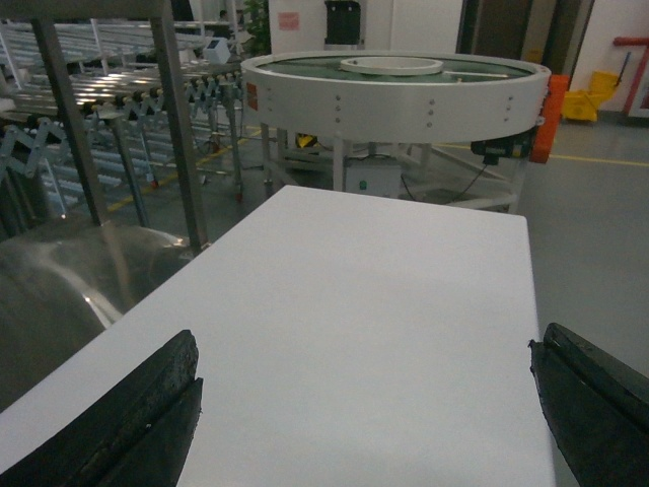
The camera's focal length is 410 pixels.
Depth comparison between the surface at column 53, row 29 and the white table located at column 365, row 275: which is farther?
surface at column 53, row 29
